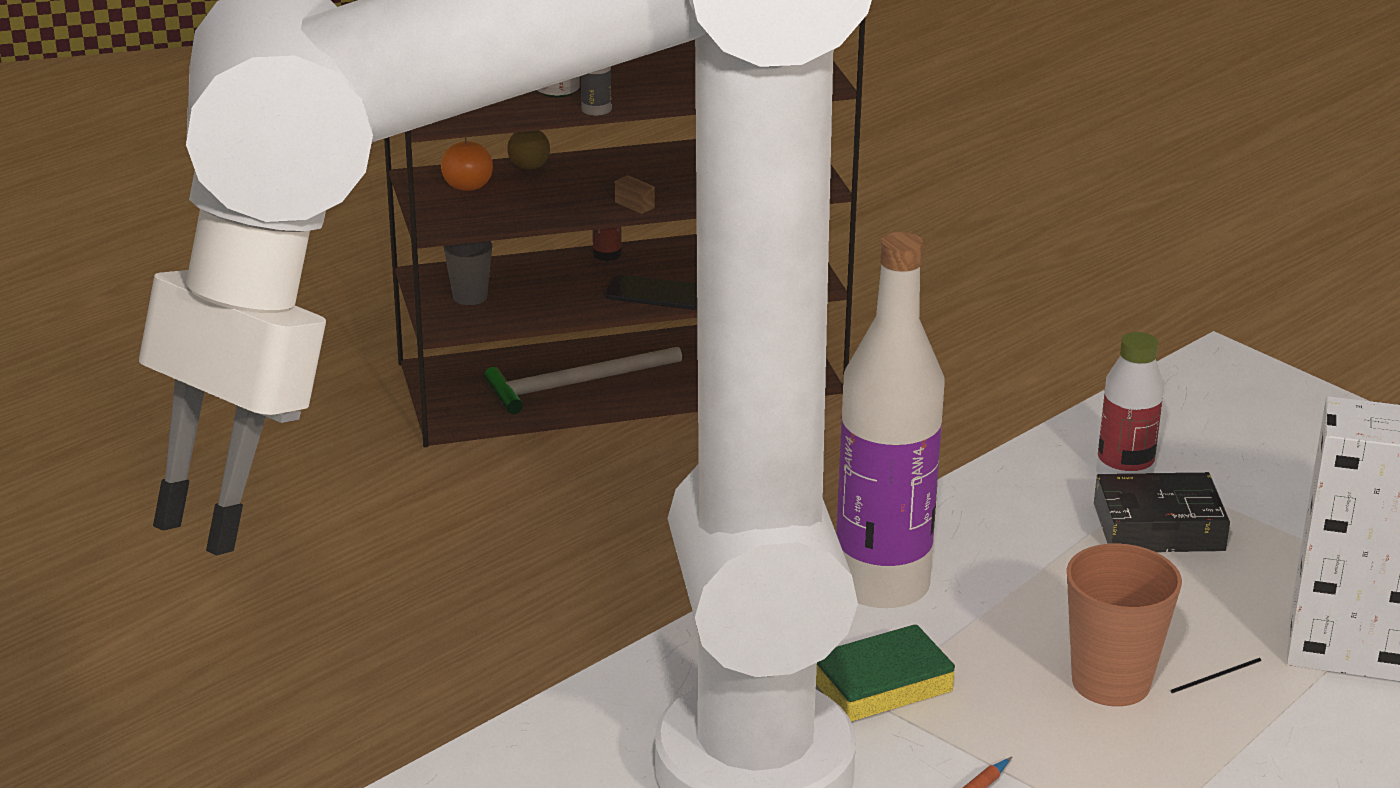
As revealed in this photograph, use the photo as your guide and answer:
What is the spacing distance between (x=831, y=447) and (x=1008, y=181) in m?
1.027

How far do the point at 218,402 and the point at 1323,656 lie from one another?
2378 millimetres

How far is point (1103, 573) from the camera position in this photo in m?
1.777

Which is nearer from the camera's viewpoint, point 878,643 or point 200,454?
point 878,643

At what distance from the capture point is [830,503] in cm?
358.5

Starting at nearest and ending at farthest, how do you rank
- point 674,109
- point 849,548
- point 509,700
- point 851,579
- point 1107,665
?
point 851,579 < point 1107,665 < point 849,548 < point 509,700 < point 674,109

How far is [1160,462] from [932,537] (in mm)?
290

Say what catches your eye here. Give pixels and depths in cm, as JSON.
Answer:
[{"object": "sponge", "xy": [885, 672], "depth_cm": 175.2}]

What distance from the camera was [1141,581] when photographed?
177.4cm

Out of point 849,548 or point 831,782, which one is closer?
point 831,782

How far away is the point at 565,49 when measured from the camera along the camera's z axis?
4.531ft

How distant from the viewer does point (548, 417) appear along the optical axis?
377.3cm

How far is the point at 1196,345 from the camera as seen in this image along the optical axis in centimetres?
222.8

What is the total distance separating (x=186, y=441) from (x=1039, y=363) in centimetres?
259.1

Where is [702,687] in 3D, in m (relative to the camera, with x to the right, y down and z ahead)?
(0.002, 0.201, 1.640)

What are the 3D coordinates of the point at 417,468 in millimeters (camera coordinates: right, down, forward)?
(-431, 114, 3657)

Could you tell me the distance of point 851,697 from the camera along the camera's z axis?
1.728 m

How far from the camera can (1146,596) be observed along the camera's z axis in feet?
5.823
